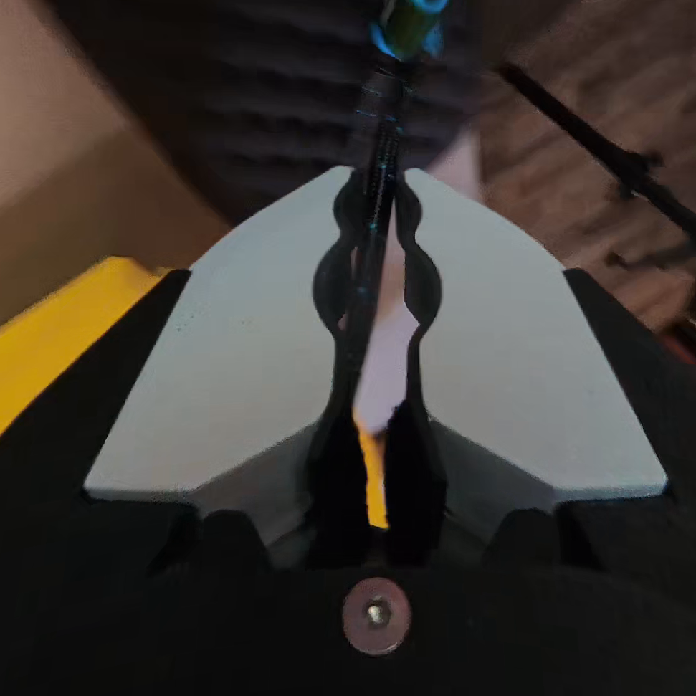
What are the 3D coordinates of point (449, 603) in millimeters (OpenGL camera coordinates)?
(9, -21, -56)

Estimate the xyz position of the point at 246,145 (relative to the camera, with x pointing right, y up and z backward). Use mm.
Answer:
(-35, 72, -189)

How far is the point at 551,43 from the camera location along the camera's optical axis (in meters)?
1.228

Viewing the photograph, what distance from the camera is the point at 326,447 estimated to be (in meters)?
0.075

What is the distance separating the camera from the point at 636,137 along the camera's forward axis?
1.756 metres

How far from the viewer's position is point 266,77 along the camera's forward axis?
17.0 cm

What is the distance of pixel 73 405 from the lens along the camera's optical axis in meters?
0.079

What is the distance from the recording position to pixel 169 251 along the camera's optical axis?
241 millimetres

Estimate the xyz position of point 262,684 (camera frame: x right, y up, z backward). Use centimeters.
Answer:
(-0.6, -2.5, -5.3)

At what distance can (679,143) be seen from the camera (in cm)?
192.2

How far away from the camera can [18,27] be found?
14.6 cm

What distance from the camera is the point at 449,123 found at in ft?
0.743
